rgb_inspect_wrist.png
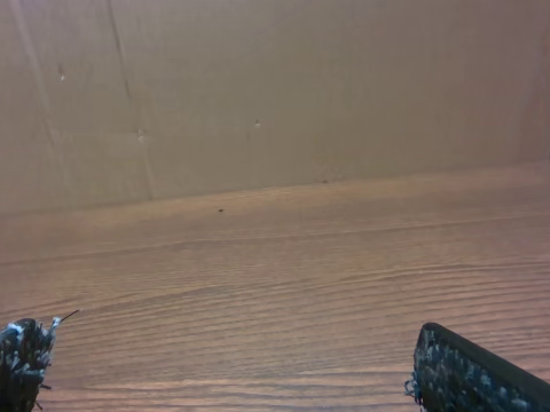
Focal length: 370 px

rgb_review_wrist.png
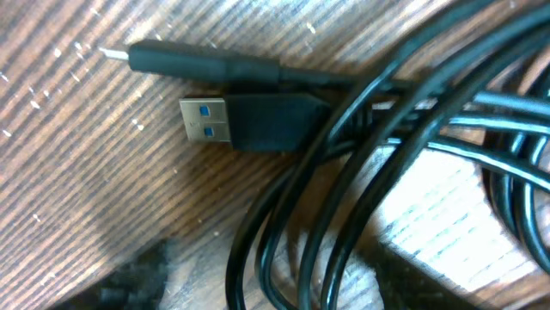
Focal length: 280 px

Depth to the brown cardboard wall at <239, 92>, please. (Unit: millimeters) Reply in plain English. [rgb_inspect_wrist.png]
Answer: 576mm, roughly.
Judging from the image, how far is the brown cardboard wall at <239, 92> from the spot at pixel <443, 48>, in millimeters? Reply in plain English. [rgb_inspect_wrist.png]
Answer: I'd say 307mm.
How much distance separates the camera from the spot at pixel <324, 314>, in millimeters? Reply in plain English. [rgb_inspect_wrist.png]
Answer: About 365mm.
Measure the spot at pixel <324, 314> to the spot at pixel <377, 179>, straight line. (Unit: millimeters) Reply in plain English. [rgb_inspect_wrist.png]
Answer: That's roughly 336mm.
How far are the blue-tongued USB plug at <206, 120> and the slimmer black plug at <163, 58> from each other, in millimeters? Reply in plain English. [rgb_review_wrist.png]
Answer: Estimated: 18mm.
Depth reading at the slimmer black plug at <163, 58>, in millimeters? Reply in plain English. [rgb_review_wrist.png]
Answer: About 65mm.
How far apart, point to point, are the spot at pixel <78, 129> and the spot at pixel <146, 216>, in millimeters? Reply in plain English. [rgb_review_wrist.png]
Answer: 34mm
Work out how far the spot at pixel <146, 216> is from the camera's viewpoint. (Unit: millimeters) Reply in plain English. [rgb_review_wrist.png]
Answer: Around 93mm.
